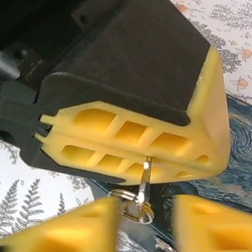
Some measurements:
lateral/vertical alignment correction for the key at pixel (145,178)
Left 0 mm / up 5 mm.
camera to the key at pixel (145,178) distance pls
99 mm.
